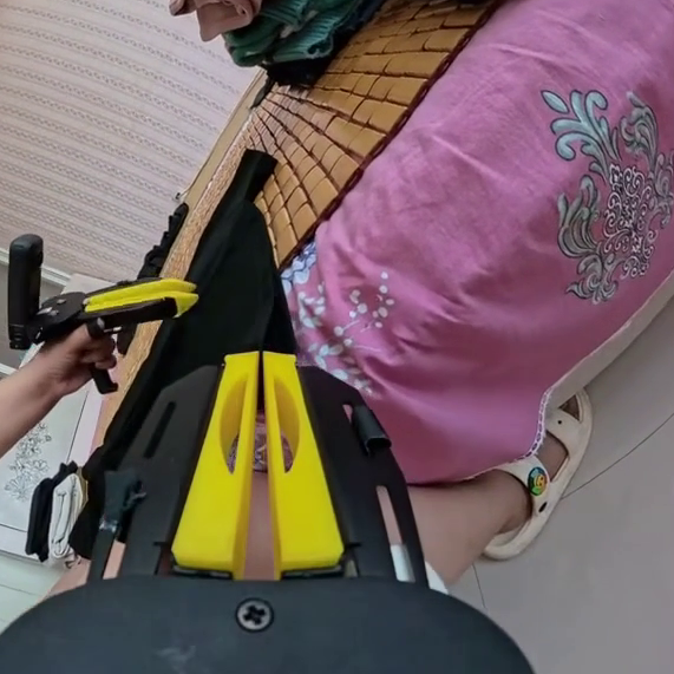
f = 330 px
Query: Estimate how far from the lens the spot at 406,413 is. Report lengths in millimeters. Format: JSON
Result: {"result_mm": 184}
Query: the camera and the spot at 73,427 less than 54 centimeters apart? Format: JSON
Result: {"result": false}
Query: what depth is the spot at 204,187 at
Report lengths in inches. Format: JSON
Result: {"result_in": 38.3}
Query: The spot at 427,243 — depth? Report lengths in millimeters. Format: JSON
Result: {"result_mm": 150}
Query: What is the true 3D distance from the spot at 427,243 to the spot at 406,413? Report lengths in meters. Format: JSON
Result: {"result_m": 0.091}
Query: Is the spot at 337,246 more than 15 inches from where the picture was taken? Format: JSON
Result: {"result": false}
